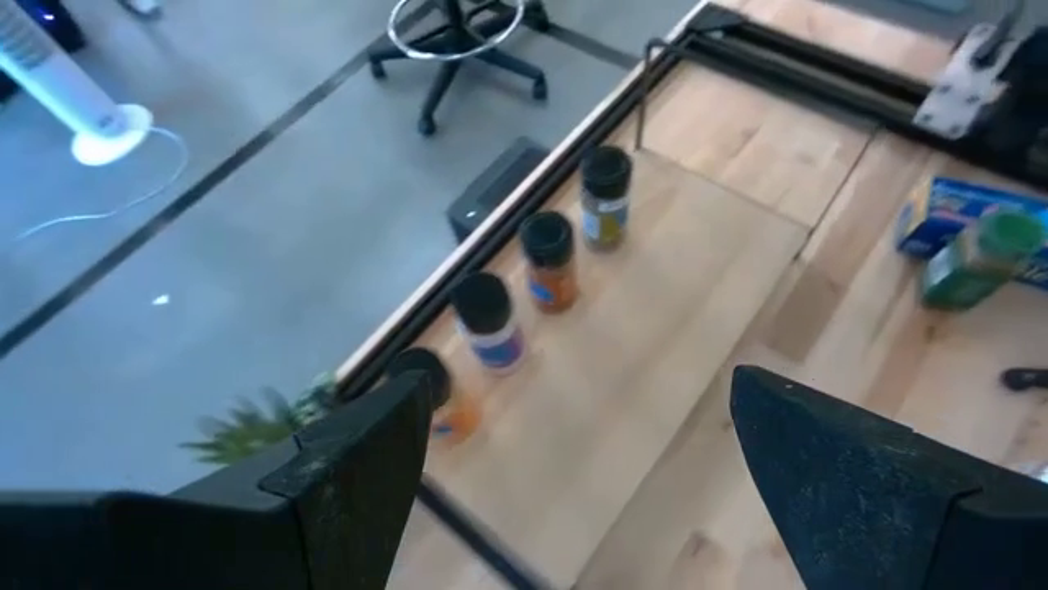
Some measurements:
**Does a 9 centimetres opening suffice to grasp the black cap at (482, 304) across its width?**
yes

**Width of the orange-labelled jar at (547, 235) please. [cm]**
Looks like 3.6 centimetres.

